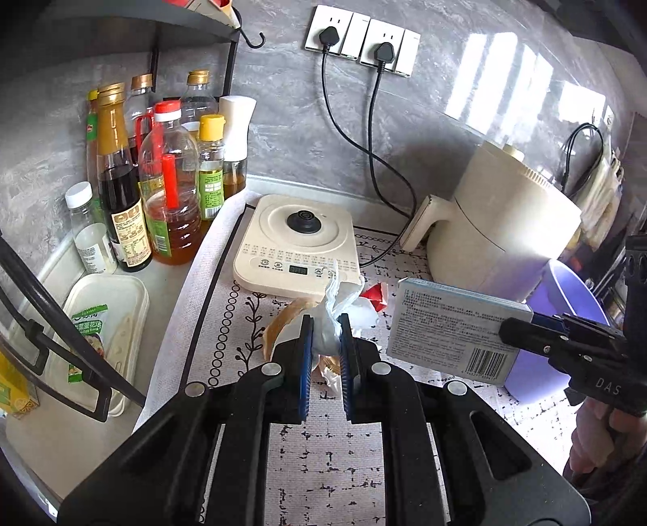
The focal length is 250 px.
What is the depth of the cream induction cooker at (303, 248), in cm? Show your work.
Actual size: about 16.9 cm
Endpoints: (243, 238), (357, 258)
Apparent size = sqrt((357 - 243)^2 + (258 - 238)^2) = 116 px
Distance from the camera = focal length * actual size / apparent size = 250 * 16.9 / 116 = 36.4 cm
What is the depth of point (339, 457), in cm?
18.3
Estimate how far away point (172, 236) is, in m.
0.280
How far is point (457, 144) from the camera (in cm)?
39.3
